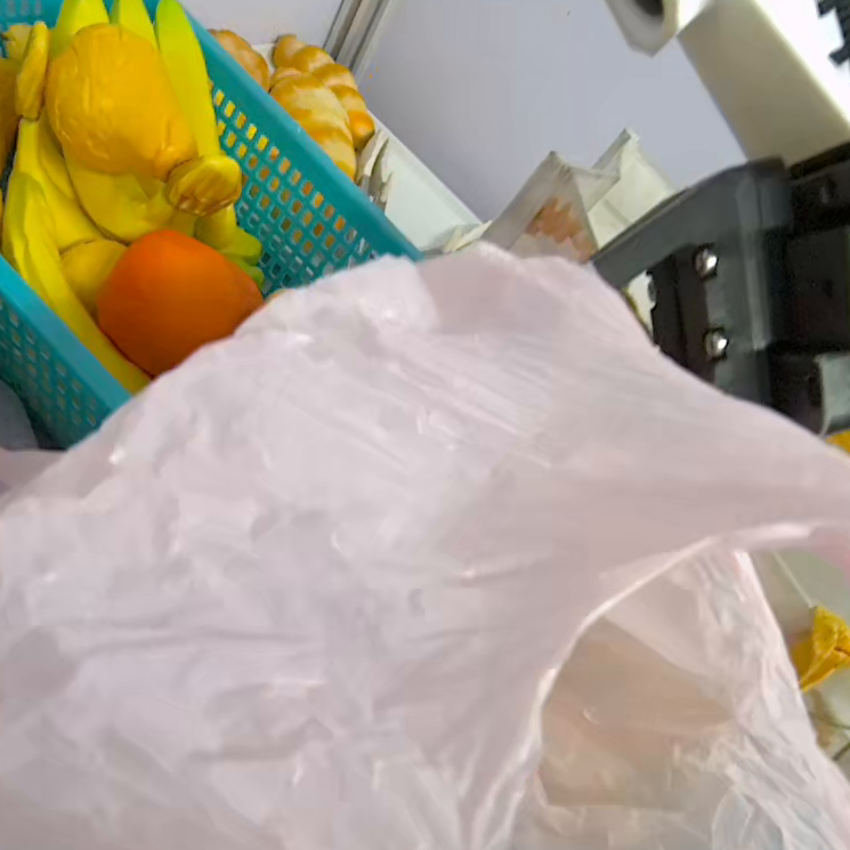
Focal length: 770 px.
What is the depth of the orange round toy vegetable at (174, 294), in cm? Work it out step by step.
Physical span: about 6.8 cm
Edges: (118, 348), (218, 253)
Span in the image = sqrt((218 - 118)^2 + (348 - 253)^2) = 138 px
Distance = focal length * physical span / span in the image = 770 * 6.8 / 138 = 37.9 cm
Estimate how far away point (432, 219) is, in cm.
75.2
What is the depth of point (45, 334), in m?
0.321
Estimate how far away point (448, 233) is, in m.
0.749
